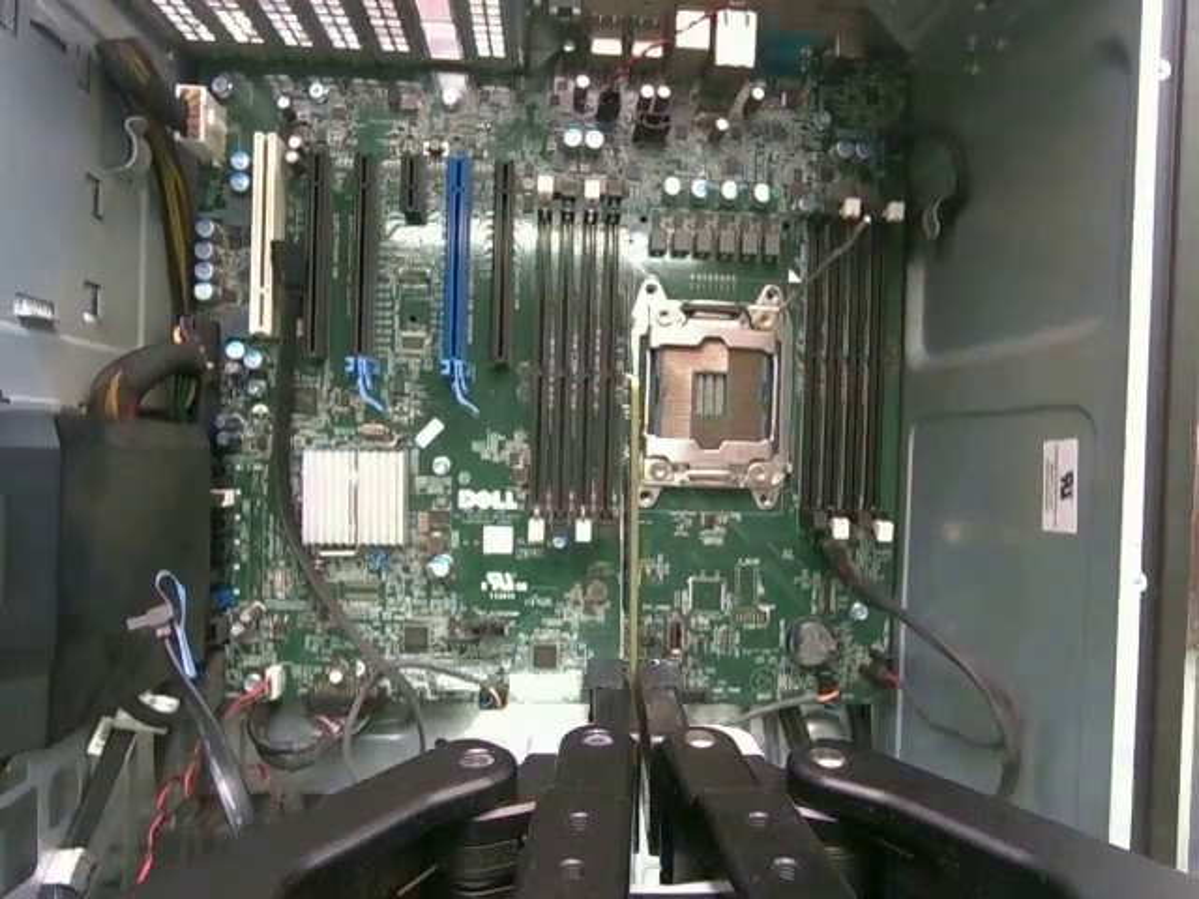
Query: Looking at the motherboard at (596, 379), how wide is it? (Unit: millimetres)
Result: Close to 304 mm.
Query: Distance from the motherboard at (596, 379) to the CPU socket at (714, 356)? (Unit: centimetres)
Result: I'd say 5.5 cm.
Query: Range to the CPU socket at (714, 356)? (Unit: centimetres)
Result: Depth: 33.9 cm.
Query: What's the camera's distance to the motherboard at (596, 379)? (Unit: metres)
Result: That's 0.336 m.
